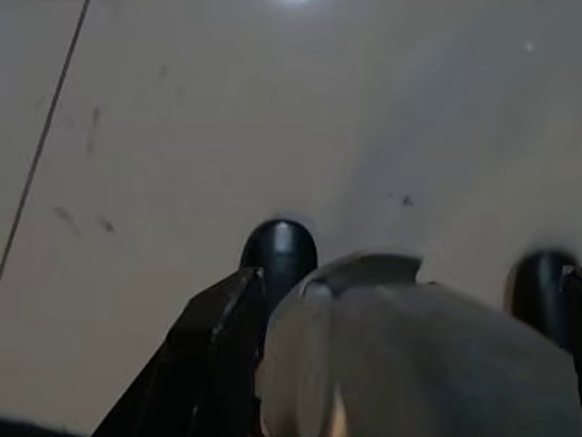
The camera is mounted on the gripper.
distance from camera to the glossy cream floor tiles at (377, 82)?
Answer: about 62.5 cm
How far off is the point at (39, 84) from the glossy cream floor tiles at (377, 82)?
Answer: about 28.2 cm
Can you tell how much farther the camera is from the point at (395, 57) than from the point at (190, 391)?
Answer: about 54.4 cm
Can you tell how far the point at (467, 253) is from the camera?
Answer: about 64.5 cm
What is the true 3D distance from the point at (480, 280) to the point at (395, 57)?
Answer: about 21.9 cm
